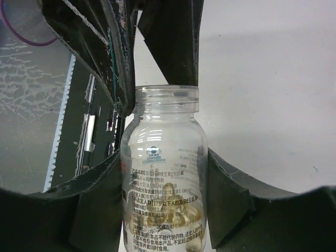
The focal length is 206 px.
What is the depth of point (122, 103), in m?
0.107
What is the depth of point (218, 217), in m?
0.099
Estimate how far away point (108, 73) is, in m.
0.111
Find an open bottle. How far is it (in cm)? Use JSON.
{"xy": [165, 132], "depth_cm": 9.9}
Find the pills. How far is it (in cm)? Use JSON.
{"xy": [168, 208], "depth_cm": 9.7}
